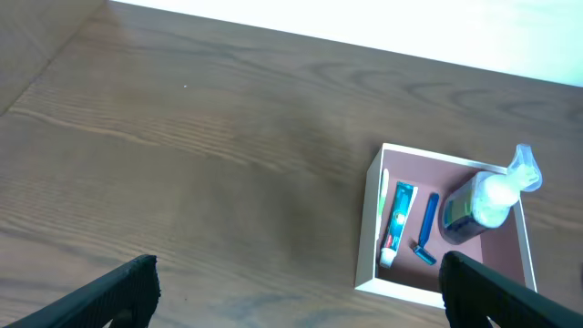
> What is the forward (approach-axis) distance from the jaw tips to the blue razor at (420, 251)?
26 centimeters
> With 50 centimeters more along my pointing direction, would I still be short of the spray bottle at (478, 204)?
no
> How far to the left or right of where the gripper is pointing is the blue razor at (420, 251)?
19 centimeters to the right
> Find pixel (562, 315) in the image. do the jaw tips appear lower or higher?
higher
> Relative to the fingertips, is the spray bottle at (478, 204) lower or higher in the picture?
higher
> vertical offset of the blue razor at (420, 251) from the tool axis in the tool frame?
23 centimeters down
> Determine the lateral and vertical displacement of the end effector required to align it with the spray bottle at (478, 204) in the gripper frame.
23 centimeters to the right, then 14 centimeters down
